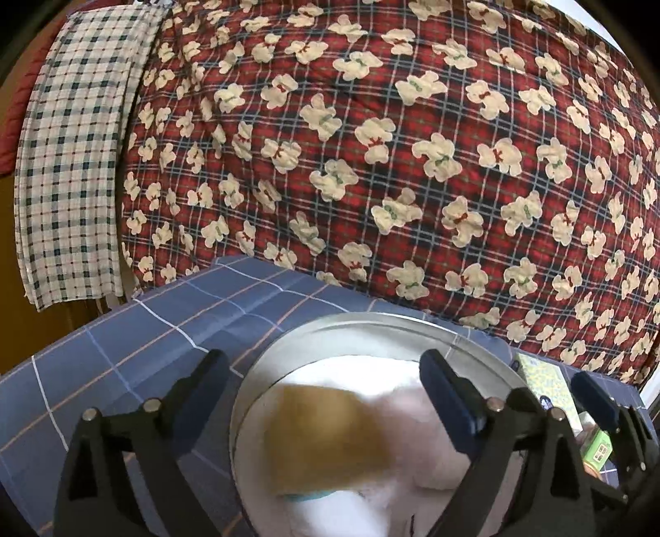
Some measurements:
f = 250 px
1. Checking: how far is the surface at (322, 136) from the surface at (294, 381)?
That's roughly 35.0 cm.
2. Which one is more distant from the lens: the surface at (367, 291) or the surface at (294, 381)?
The surface at (367, 291) is deeper.
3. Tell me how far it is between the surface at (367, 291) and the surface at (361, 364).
About 19.2 cm, straight-line.
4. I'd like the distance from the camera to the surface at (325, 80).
The depth is 31.2 cm.
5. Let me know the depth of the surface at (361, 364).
27.1 cm.
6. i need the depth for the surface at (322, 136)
The surface at (322, 136) sits about 35.2 cm away.
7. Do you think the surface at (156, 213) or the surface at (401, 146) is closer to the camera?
The closer one is the surface at (401, 146).
